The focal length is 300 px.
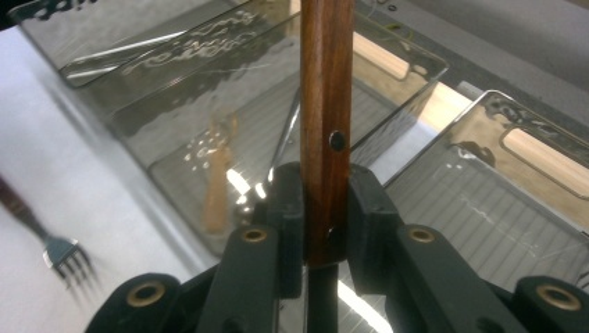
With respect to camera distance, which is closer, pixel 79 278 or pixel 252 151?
pixel 79 278

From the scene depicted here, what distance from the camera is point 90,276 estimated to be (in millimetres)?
243

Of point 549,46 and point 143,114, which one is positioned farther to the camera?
point 549,46

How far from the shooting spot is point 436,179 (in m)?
0.297

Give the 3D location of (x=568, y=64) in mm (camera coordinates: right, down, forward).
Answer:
(1311, -490, 1434)

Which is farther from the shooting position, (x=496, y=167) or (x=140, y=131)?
(x=496, y=167)

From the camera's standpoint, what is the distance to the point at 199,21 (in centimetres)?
42.4

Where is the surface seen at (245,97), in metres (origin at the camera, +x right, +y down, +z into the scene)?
(-0.055, -0.077, 0.336)

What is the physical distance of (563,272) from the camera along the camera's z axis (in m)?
0.253

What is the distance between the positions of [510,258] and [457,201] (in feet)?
0.203

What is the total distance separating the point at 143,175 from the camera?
294 millimetres

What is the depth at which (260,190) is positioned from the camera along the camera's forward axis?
0.285 m

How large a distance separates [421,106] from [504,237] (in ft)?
0.466

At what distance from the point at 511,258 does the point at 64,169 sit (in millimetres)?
423

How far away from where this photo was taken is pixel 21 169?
29.4cm

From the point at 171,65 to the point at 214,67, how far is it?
54 mm

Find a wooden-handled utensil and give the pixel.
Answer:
(327, 104)

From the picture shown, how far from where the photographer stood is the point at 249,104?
34.2cm
